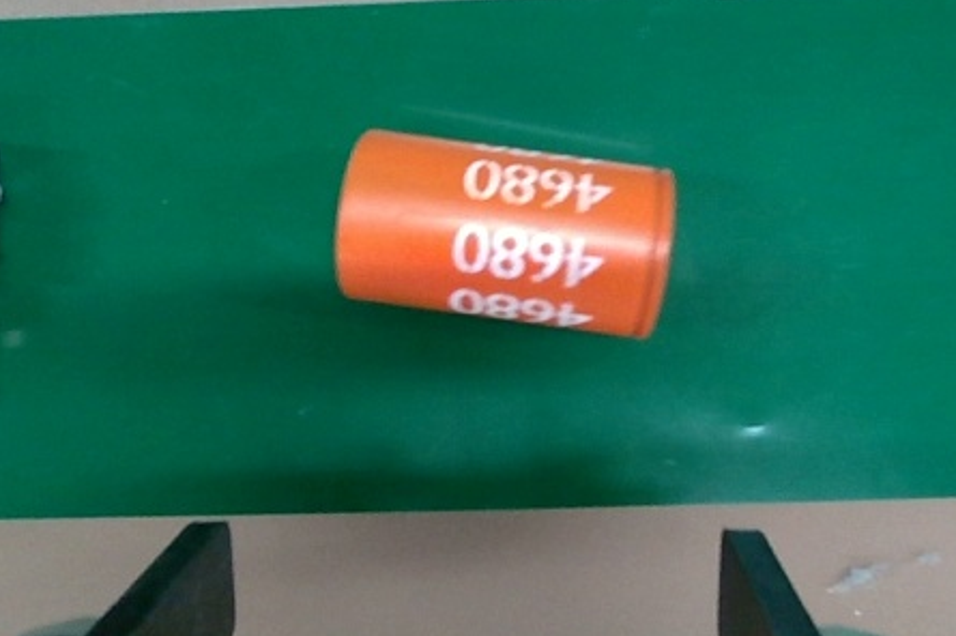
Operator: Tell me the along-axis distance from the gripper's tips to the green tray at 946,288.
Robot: Moving straight along its axis, the tool tip reaches the level of the green tray at 946,288 after 3.0 inches.
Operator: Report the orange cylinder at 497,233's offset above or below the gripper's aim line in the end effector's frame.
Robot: The up/down move of the end effector in its own frame that lines it up with the orange cylinder at 497,233 is 2.3 inches up.
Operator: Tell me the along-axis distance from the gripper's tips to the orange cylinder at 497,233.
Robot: Moving straight along its axis, the tool tip reaches the level of the orange cylinder at 497,233 after 1.5 inches.
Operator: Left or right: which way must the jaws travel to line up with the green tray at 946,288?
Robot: Horizontally, the green tray at 946,288 is offset from the gripper to the right.
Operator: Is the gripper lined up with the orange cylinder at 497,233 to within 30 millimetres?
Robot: nope
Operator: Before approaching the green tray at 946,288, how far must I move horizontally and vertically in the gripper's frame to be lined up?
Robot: The alignment correction needed for the green tray at 946,288 in the end effector's frame is 5.1 inches right and 1.5 inches up.
